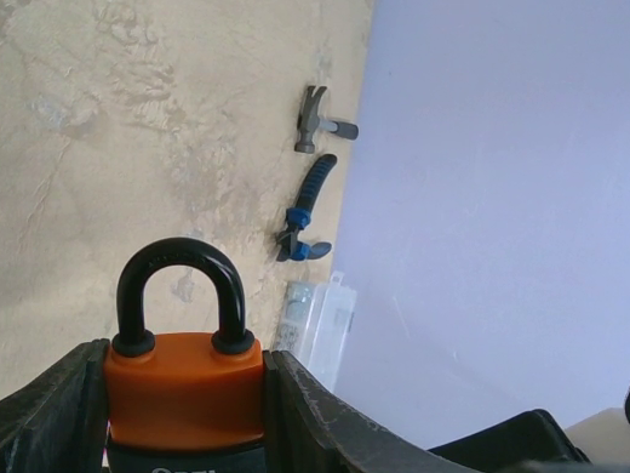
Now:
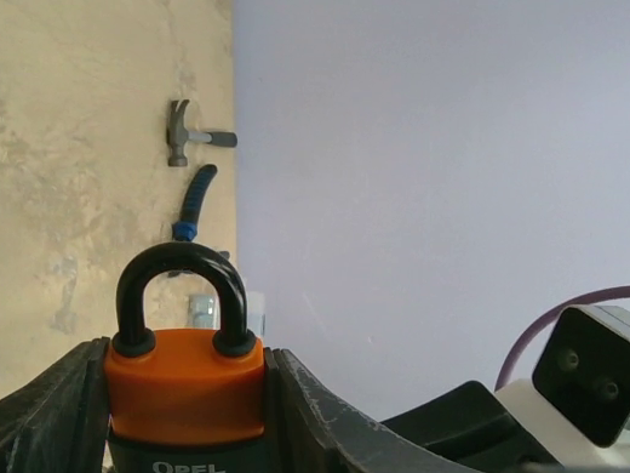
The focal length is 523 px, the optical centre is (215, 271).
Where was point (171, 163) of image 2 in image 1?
[297, 148]
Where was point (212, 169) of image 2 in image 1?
[332, 159]
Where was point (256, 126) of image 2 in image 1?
[376, 120]
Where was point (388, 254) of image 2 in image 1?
[493, 272]
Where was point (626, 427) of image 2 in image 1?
out of view
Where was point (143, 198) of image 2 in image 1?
[268, 179]
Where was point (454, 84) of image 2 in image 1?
[605, 106]
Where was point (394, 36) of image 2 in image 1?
[546, 47]
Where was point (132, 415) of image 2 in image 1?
moved
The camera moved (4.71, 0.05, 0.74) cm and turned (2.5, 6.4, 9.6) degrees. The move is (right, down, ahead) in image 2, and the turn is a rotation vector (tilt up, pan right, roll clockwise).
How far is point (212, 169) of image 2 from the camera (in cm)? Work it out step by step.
In image 1: (332, 159)
Lens distortion: small
Corrected for the turn = (332, 159) rotated by (-2.5, -6.4, -9.6) degrees = (254, 172)
Disparity in x = 254 − 212 = 42 px
Pixels from centre = 254 − 215 = 39 px
Depth = (focal length × move right − pixels from centre × move ahead) ÷ disparity = (523 × 4.71 − 39 × 0.74) ÷ 42 = (2463.33 − 28.86) ÷ 42 = 2434.47 ÷ 42 = 58.0 cm
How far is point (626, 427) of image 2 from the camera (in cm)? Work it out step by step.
In image 1: out of view, so can't triangulate
Depth ≈ 18.4 cm
